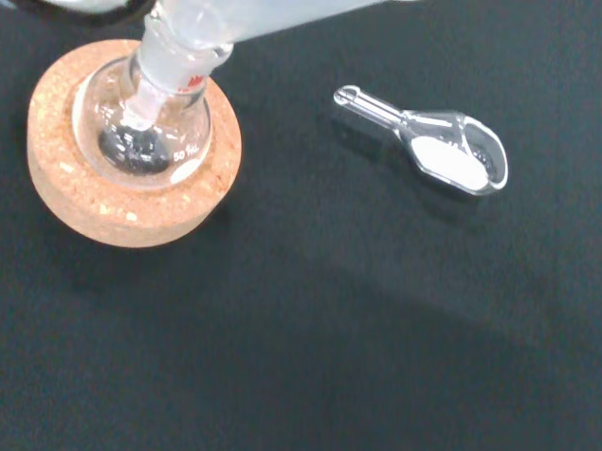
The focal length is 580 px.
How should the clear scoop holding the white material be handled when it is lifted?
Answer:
It should be gripped gently by its narrow end and kept level so that the contents do not spill.
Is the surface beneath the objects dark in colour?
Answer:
Yes, it is dark.
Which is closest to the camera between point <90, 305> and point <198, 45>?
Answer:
point <198, 45>
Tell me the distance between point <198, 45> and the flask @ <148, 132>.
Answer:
0.051m
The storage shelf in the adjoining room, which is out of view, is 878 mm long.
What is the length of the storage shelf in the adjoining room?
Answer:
878 mm
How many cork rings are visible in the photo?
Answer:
There is one cork ring.
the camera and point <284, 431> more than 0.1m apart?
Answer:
yes
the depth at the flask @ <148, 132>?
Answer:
0.204m
